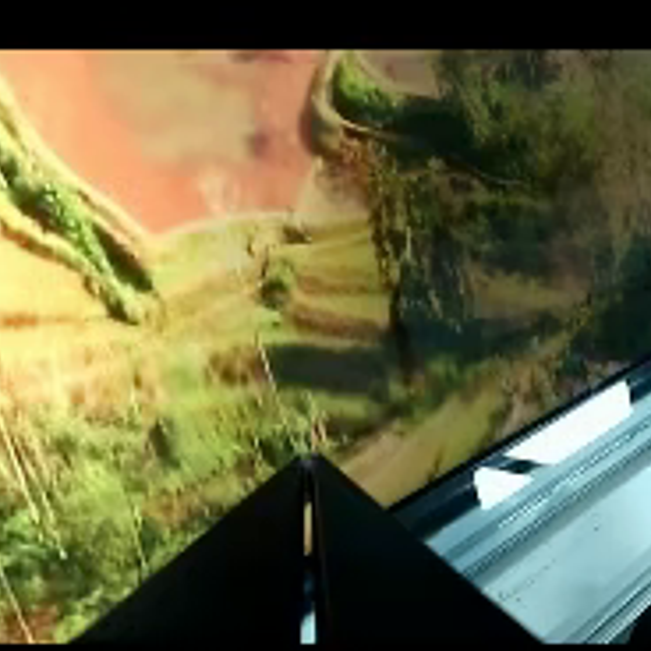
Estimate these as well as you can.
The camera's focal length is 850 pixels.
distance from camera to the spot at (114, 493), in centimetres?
roughly 35.1 cm
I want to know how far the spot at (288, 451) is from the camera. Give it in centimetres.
roughly 40.7 cm
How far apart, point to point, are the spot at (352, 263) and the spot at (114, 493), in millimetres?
roughly 164 mm
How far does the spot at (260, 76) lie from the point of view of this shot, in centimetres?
roughly 39.6 cm
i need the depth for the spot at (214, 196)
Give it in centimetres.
roughly 38.0 cm
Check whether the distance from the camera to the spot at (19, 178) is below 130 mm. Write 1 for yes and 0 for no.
0
